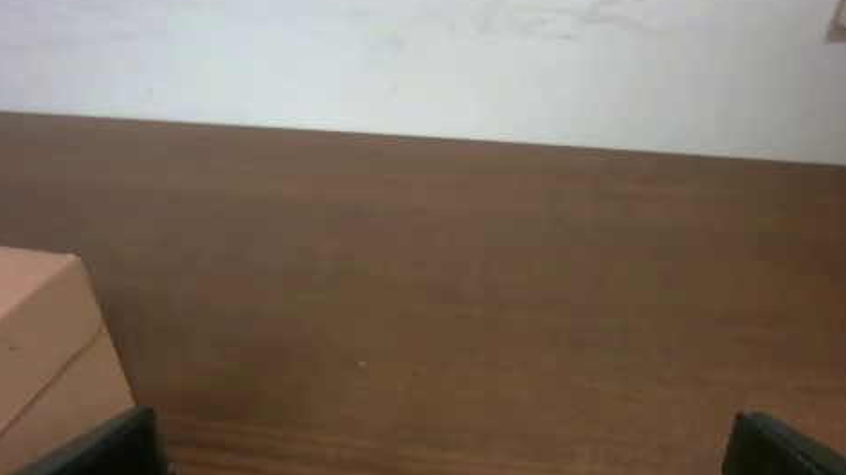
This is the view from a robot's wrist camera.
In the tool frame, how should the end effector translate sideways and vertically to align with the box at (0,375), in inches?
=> left: 6.5 and down: 2.7
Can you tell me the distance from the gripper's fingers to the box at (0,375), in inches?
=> 8.0
